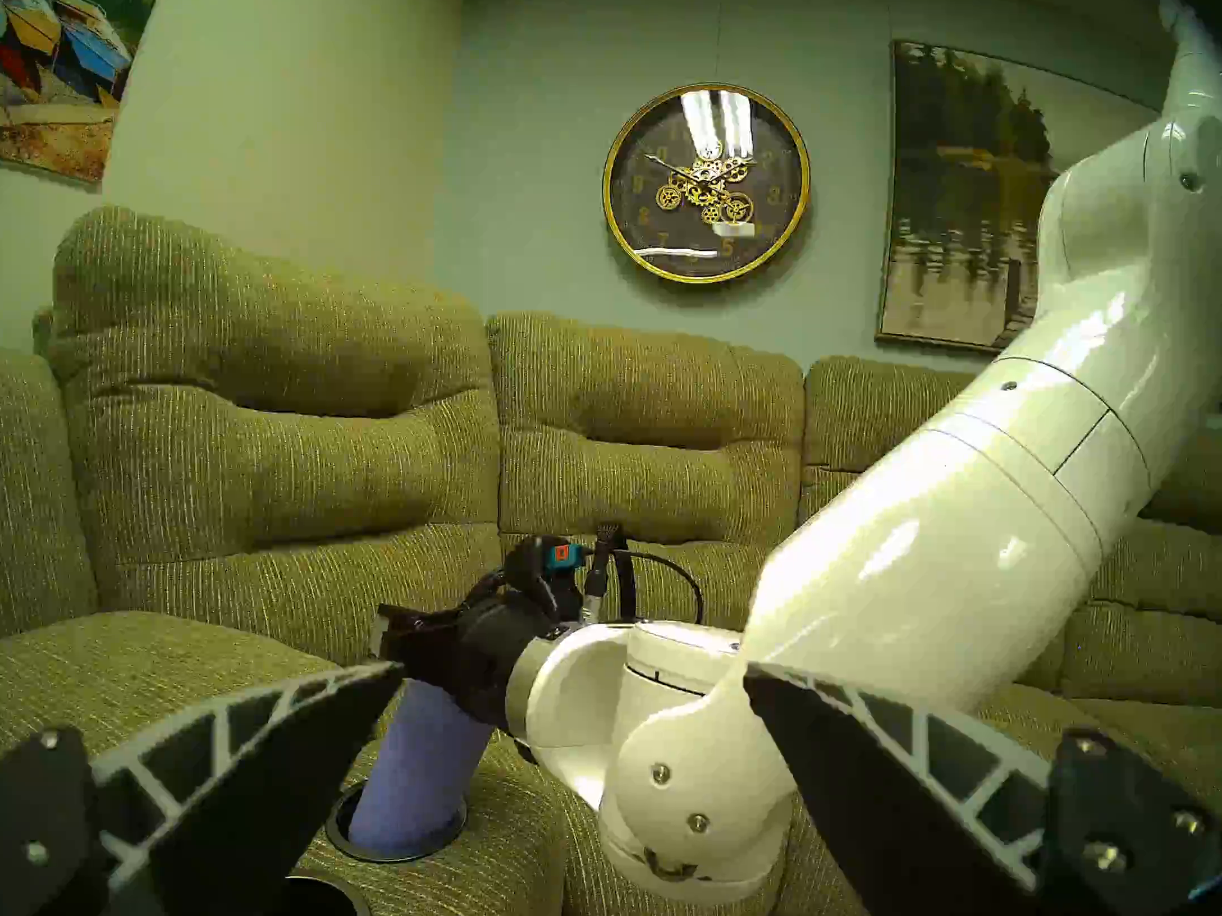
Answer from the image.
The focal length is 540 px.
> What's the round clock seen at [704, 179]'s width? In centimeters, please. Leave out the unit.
59.0
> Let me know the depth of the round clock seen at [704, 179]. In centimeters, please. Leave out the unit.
148.7
